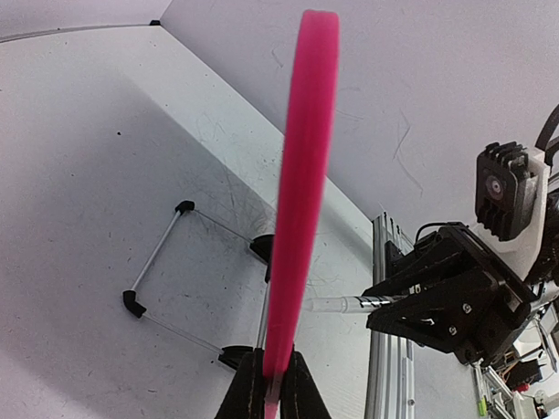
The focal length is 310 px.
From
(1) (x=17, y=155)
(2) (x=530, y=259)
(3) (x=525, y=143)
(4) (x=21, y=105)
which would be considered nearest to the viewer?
(2) (x=530, y=259)

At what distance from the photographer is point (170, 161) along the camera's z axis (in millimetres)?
385

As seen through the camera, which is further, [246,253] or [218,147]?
[218,147]

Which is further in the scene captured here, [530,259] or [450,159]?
[450,159]

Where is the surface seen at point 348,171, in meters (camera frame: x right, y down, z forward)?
(0.163, -0.090, 0.720)

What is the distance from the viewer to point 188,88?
0.526 m

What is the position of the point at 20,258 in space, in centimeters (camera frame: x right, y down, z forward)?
(-20.8, 4.1, 18.8)

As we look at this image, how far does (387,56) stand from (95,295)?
0.654 m

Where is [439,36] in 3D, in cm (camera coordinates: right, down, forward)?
(33.8, -36.2, 52.4)

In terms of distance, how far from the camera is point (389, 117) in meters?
0.639

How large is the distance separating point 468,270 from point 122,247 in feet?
0.949

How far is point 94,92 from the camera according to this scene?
352mm

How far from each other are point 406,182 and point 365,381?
1.564 ft

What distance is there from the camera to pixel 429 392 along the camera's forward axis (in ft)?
1.495

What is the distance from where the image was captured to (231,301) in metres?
0.321

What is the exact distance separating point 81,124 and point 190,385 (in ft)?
1.013

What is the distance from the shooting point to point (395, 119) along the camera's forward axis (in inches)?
25.08

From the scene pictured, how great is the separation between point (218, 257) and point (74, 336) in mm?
185

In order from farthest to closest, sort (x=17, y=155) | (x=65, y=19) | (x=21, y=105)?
1. (x=65, y=19)
2. (x=21, y=105)
3. (x=17, y=155)

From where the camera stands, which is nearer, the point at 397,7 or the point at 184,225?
the point at 184,225

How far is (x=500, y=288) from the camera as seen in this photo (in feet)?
0.535

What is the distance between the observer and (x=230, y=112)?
22.62 inches

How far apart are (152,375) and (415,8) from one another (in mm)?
735
